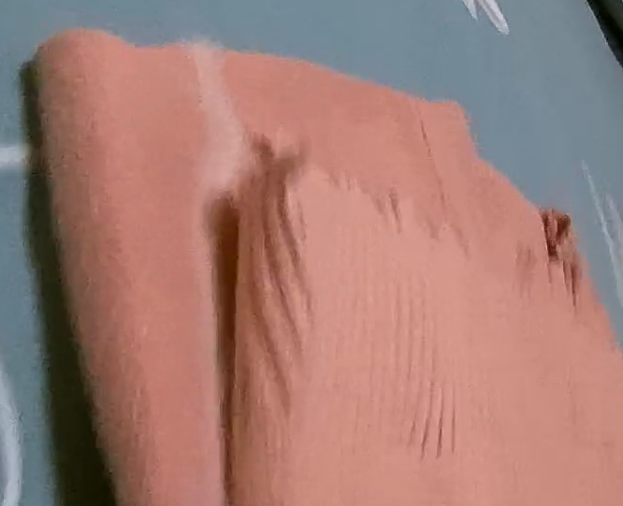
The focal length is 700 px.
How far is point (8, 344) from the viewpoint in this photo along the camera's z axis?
0.390ft

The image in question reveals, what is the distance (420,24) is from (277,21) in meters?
0.134

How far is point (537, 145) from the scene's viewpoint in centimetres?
45.5

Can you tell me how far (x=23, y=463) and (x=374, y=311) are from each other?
9.9 cm

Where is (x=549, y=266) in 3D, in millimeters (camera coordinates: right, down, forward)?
(130, 5, 367)

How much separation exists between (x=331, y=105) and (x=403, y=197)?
0.040 metres

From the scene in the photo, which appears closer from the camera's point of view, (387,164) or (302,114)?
(302,114)

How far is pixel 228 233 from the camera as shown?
0.486ft

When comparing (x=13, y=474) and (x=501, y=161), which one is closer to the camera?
(x=13, y=474)

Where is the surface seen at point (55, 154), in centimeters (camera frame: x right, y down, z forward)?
(-4.9, -2.0, 12.5)

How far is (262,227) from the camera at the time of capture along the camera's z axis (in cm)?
15.2

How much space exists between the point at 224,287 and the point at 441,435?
3.43 inches

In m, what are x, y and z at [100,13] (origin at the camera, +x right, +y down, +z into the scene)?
(-0.053, -0.060, 0.161)

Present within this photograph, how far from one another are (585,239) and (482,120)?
182 mm

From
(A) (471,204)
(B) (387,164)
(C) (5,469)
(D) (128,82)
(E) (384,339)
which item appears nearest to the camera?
(C) (5,469)

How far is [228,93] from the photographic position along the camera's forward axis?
6.91 inches

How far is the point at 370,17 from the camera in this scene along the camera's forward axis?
11.53 inches

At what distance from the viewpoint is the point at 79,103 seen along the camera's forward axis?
12.7cm

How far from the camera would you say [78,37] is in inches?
5.15

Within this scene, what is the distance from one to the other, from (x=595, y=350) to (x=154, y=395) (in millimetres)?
336

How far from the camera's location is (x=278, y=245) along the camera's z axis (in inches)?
6.02

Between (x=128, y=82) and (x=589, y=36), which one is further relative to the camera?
(x=589, y=36)

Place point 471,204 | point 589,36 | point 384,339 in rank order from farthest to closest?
point 589,36
point 471,204
point 384,339
